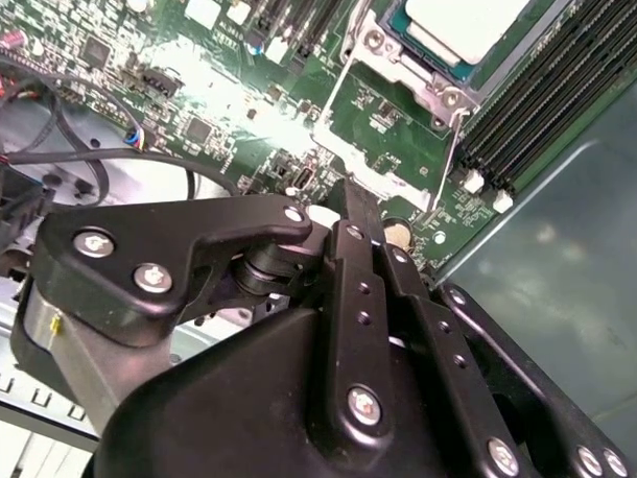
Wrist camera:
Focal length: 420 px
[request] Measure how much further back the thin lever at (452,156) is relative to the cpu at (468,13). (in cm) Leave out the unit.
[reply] 4.0
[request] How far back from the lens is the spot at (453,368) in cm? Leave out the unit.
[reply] 8.5
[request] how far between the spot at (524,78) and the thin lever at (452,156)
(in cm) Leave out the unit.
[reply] 4.8
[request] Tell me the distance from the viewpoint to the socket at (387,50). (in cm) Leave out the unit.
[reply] 18.8
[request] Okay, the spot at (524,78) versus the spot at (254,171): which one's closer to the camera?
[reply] spot at (524,78)
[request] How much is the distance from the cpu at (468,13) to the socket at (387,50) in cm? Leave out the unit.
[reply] 3.7
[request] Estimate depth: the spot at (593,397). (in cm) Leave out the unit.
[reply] 14.3
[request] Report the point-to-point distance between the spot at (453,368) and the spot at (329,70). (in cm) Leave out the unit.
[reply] 15.9
